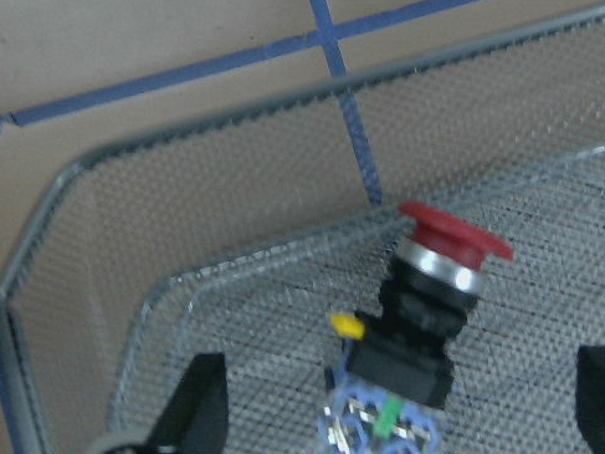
The vertical component of the red cap's offset from the gripper axis, in the wrist image, is 5 mm up.
The side of the gripper that the red cap is on is the right.
Seen from the camera, the red cap lies at a depth of 287 mm.
